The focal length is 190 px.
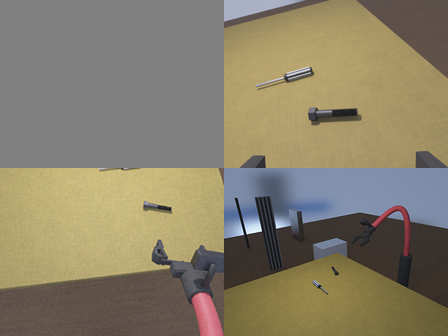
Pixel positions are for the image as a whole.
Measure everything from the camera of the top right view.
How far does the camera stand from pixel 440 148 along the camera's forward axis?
0.29m

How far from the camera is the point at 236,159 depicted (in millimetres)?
357

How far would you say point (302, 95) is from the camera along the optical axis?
464mm

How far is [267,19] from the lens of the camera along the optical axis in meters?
1.02

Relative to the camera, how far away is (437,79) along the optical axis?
0.41 meters

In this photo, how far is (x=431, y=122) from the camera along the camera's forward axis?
1.095 feet

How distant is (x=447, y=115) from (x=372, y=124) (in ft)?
0.43

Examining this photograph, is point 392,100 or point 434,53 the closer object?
point 392,100

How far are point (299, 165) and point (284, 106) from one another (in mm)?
163

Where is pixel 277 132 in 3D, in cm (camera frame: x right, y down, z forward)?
(-11.6, 9.6, 38.8)

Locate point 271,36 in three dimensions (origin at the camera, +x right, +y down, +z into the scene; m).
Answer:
(-0.269, -0.196, 0.808)

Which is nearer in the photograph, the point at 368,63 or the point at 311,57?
the point at 368,63

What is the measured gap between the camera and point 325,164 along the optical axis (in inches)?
12.32

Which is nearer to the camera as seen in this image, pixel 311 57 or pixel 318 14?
pixel 311 57

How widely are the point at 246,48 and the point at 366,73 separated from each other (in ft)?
1.72

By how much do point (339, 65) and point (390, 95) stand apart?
7.25 inches

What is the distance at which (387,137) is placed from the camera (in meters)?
0.33
